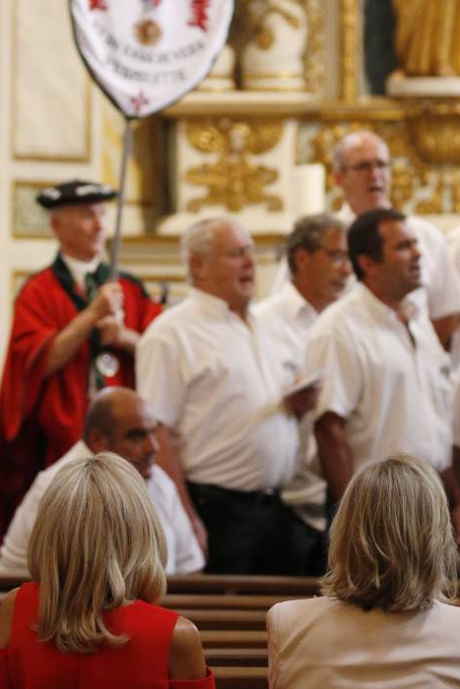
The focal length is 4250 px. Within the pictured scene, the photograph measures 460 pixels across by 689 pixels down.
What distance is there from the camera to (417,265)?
39.7 feet

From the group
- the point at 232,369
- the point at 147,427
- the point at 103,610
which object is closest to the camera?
the point at 103,610

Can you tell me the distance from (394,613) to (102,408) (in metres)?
3.23

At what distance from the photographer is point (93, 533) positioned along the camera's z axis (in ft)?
21.5

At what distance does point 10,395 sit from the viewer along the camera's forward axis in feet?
46.3

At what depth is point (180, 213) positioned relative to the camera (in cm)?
2179

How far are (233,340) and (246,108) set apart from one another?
9.30m

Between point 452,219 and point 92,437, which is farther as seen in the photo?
point 452,219

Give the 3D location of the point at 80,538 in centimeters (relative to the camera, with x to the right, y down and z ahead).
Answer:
(-23, 30, 655)

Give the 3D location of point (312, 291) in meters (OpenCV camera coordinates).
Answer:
(0.27, -0.17, 13.62)

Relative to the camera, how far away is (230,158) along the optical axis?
21.9 metres

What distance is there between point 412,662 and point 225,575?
15.8 ft

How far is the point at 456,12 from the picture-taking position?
73.1 ft

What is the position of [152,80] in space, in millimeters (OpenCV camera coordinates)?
(-251, -855, 13711)

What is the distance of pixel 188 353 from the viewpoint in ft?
40.7

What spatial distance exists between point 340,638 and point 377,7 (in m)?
16.2

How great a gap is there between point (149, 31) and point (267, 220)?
7.86 meters

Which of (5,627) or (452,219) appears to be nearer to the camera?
(5,627)

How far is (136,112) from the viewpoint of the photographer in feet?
44.4

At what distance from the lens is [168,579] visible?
10386 mm

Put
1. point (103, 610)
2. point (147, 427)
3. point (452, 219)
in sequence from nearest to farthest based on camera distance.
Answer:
1. point (103, 610)
2. point (147, 427)
3. point (452, 219)

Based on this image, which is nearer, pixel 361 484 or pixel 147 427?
pixel 361 484

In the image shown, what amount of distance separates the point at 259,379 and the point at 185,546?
48.1 inches
